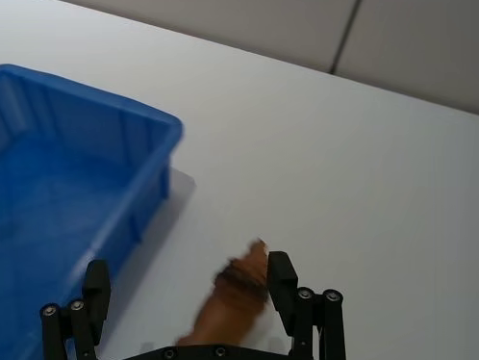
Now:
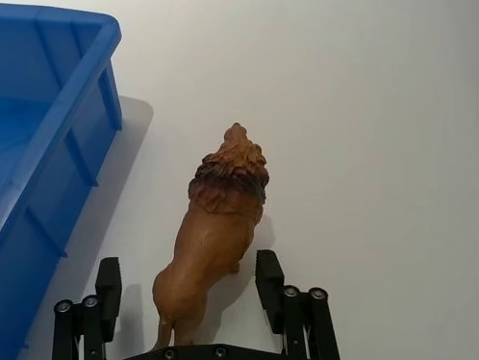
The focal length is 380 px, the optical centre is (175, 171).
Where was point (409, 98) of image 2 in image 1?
[409, 220]
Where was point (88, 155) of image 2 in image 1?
[140, 220]
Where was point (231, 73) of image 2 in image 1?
[265, 166]
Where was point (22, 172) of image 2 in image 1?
[97, 240]
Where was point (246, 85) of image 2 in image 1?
[275, 179]
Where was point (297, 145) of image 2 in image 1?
[305, 242]
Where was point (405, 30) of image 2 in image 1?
[422, 155]
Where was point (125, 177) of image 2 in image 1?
[163, 240]
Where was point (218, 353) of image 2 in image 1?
on the gripper
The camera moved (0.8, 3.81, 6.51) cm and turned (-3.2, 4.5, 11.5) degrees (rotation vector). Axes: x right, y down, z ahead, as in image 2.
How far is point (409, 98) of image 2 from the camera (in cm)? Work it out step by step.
Match in image 1: (409, 220)
Lens distortion: small
Corrected for the turn = (409, 220) rotated by (3.2, -4.5, -11.5) degrees = (372, 155)
Parallax in y = 155 - 98 = 57 px
Pixels from centre = 155 - 171 = -16 px
Depth = (focal length * move down - pixels from centre * move ahead) / parallax = (380 * 3.81 - (-16) * 6.51) / 57 = (1447.8 - (-104.16)) / 57 = 1551.96 / 57 = 27.2 cm
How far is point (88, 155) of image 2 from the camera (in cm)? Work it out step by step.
Match in image 1: (140, 220)
Lens distortion: small
Corrected for the turn = (140, 220) rotated by (3.2, -4.5, -11.5) degrees = (119, 208)
Parallax in y = 208 - 155 = 53 px
Pixels from centre = 208 - 171 = 37 px
Depth = (focal length * move down - pixels from centre * move ahead) / parallax = (380 * 3.81 - 37 * 6.51) / 53 = (1447.8 - 240.87) / 53 = 1206.93 / 53 = 22.8 cm
